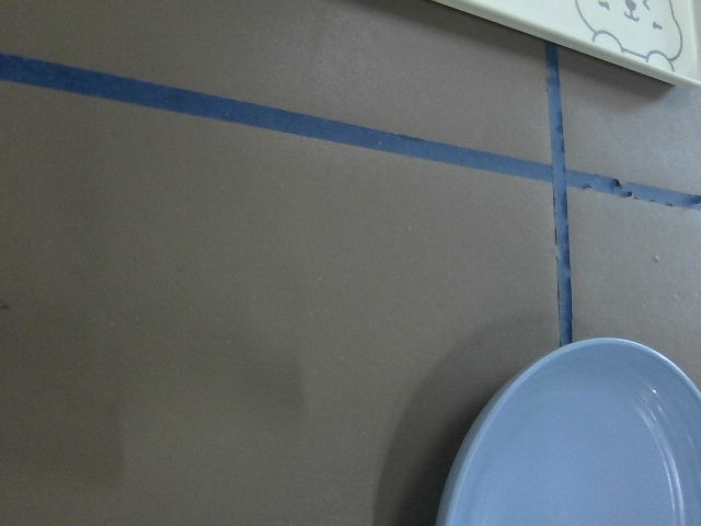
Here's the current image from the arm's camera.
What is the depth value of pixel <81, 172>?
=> approximately 180mm
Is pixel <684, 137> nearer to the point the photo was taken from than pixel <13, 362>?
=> no
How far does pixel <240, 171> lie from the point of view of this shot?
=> approximately 205mm
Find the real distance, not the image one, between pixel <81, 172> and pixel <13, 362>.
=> approximately 68mm
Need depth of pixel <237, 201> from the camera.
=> approximately 203mm
